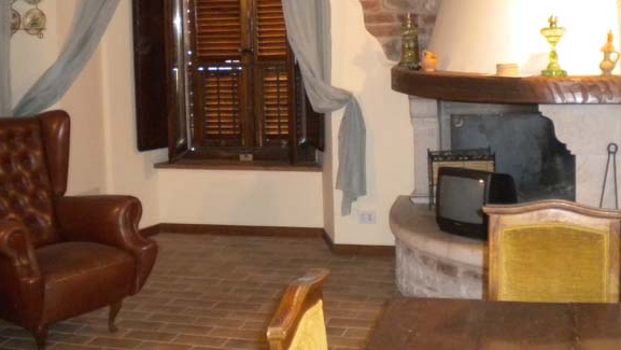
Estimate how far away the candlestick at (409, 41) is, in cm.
528.0
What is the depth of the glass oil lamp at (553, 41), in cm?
428.3
